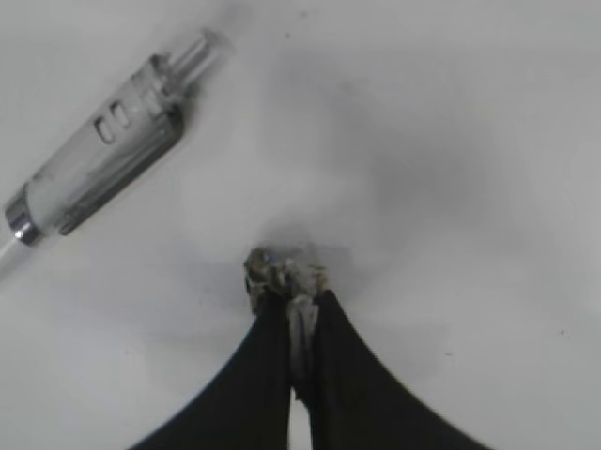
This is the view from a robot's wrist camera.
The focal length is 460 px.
physical length of the grey pen (cm): 6.5
the grey pen real width (cm): 1.6
